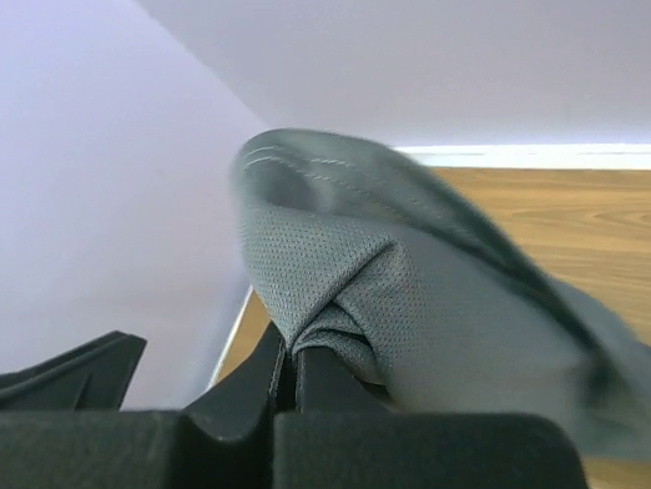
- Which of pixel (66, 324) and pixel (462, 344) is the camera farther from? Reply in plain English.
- My answer is pixel (66, 324).
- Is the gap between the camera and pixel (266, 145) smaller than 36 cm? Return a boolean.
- true
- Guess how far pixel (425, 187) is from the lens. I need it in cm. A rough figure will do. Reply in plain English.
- The camera is 16 cm from pixel (425, 187).
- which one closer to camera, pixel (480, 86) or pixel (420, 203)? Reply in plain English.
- I'd say pixel (420, 203).
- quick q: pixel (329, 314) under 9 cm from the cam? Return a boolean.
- false
